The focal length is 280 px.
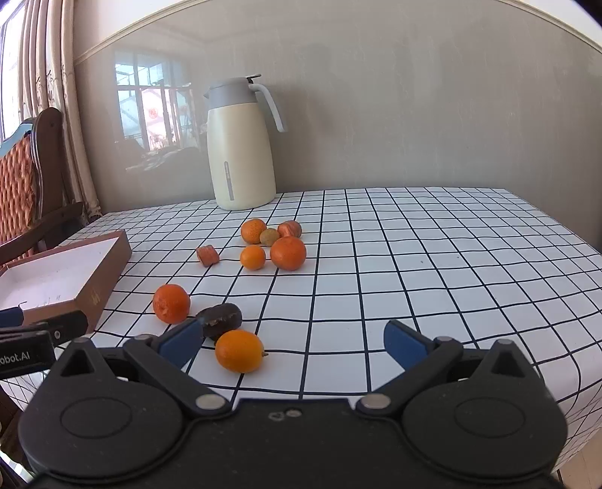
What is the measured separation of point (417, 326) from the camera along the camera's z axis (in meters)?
0.220

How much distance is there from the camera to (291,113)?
1.898ft

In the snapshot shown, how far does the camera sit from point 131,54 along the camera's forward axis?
52.6 cm

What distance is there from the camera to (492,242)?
1.076 ft

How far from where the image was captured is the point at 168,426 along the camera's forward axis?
0.147 feet

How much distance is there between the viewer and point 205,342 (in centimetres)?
23.0

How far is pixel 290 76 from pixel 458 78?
395mm

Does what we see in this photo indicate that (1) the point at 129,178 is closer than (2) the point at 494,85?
No

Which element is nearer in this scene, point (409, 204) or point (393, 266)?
point (393, 266)

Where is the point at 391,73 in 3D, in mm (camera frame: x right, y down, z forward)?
(215, -406, 503)

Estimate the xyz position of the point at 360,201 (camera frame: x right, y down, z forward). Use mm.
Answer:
(126, -105, 526)

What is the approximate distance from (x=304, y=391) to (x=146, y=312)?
0.202 m

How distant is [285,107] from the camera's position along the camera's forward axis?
574 mm

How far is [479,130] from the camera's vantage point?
1.711 ft

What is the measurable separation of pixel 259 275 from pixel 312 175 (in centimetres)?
38.4

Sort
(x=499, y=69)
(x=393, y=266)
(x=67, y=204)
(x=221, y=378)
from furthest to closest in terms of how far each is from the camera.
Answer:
(x=67, y=204)
(x=499, y=69)
(x=393, y=266)
(x=221, y=378)

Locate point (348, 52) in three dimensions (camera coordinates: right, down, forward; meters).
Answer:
(0.117, -0.451, 0.494)

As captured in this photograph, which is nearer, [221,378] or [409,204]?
[221,378]

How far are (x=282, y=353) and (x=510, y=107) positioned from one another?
75.6 cm

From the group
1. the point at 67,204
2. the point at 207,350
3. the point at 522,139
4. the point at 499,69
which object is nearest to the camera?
the point at 207,350

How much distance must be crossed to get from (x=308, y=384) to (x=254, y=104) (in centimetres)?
49.6

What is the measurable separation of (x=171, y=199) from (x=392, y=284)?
643 millimetres

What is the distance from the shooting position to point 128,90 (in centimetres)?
57.7
